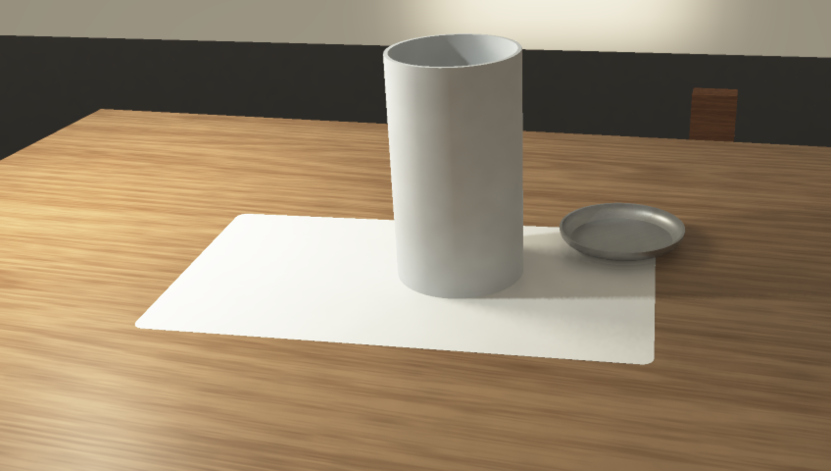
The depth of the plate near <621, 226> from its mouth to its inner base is 1.4 centimetres.
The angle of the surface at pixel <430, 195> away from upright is 0°.
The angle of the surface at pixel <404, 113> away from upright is 0°.
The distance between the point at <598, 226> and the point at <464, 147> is 25.6 centimetres.
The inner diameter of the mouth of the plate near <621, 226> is 12.5 centimetres.
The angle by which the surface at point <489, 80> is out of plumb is 0°.
